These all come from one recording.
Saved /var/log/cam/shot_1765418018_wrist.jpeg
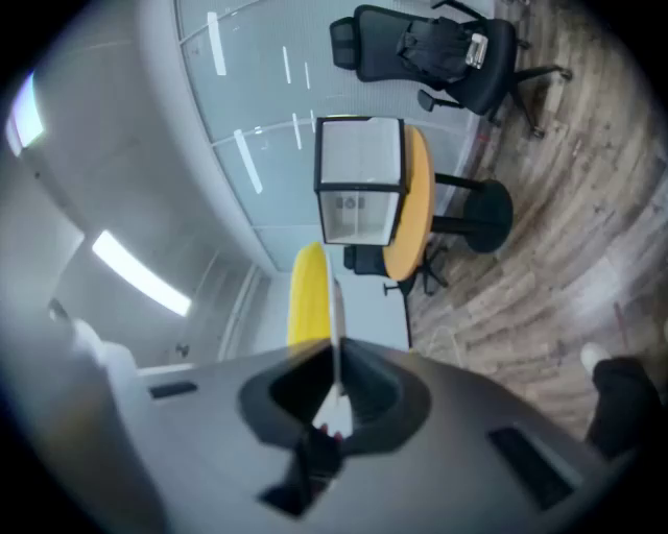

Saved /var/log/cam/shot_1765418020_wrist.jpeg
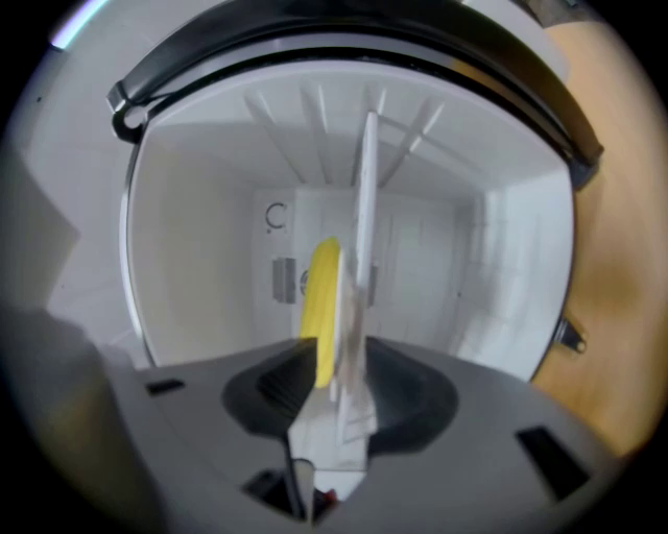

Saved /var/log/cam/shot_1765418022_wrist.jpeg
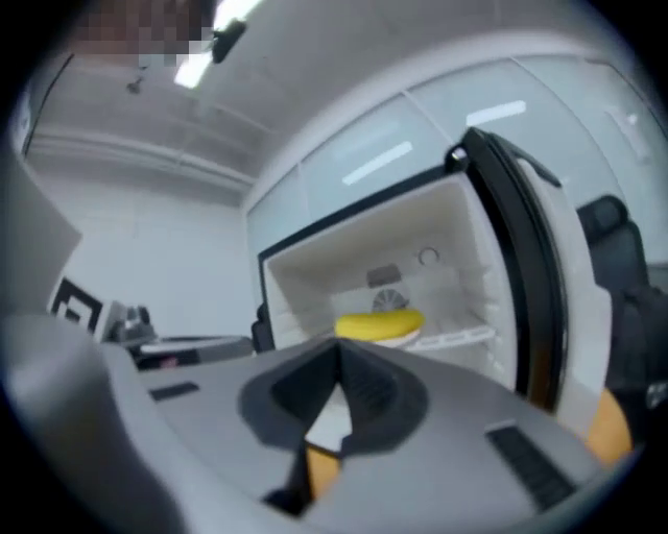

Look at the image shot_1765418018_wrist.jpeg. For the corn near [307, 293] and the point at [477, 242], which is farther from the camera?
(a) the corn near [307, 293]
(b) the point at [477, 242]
b
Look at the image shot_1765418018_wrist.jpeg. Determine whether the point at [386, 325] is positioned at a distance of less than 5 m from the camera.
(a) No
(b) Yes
b
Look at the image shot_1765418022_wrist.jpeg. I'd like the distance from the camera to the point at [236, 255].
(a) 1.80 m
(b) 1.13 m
a
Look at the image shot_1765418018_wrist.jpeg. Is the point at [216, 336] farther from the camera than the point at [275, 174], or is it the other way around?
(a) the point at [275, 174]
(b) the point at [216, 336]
b
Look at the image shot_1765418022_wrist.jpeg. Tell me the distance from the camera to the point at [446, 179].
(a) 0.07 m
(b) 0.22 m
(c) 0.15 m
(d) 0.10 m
c
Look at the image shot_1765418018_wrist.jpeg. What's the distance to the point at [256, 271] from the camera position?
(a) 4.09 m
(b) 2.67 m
b
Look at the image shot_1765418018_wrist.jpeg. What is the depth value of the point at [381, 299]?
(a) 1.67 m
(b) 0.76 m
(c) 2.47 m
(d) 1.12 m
c
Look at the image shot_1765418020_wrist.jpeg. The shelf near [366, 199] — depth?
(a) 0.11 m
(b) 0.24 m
a
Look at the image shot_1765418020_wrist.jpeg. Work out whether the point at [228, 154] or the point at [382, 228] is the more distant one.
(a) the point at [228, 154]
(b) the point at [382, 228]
b
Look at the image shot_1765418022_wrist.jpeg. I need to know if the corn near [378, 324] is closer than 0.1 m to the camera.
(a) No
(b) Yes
a
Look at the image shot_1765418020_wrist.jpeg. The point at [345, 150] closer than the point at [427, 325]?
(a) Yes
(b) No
a
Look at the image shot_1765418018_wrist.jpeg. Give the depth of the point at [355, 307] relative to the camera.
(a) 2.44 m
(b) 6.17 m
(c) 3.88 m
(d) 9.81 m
a
